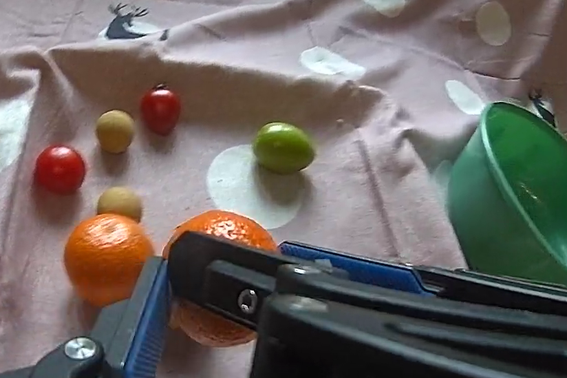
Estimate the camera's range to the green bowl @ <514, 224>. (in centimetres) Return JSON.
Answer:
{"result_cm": 23}
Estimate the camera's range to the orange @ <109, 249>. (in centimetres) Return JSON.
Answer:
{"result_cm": 18}
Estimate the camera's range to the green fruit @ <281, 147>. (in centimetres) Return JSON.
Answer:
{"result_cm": 28}
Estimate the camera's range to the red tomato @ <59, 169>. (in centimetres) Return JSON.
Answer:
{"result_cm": 22}
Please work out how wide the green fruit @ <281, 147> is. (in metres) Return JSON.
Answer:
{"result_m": 0.04}
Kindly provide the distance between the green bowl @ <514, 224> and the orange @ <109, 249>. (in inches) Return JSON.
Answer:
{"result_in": 9}
